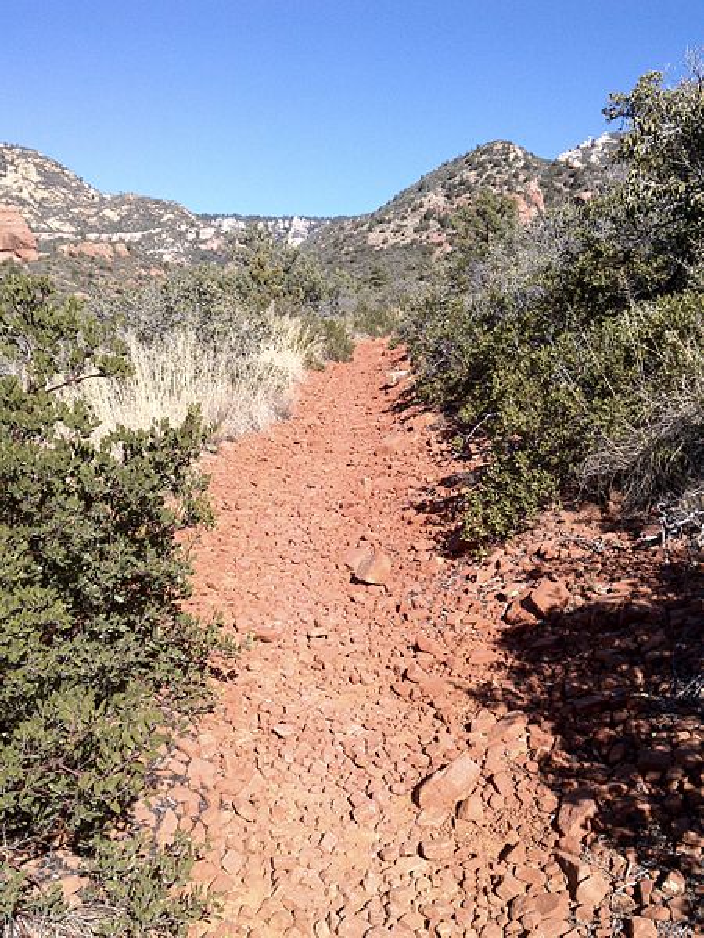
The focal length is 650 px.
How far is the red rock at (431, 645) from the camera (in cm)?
341.4
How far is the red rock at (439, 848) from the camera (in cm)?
226.4
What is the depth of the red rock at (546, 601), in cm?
340.4
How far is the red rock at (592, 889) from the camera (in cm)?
189.6
